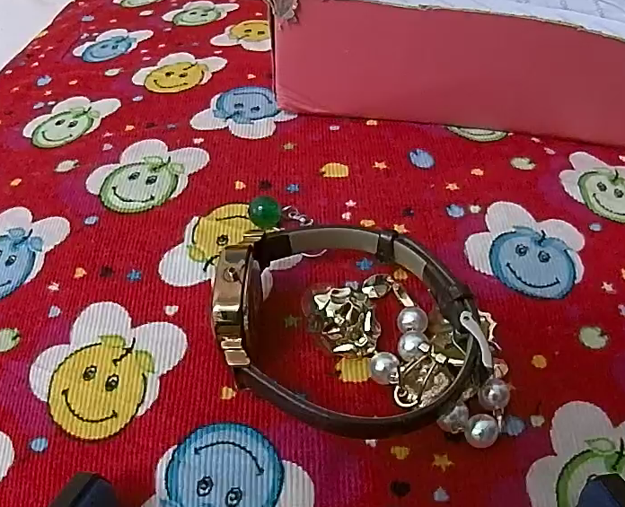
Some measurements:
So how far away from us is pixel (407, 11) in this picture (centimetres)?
That's 17cm.
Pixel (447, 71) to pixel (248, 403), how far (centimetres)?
I get 13cm.
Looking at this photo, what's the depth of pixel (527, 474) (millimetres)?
It's roughly 112mm from the lens.
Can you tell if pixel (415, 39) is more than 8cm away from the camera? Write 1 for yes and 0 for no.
1
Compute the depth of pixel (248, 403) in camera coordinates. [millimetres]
Estimated at 128mm.
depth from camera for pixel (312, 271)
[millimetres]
It's roughly 156mm from the lens.
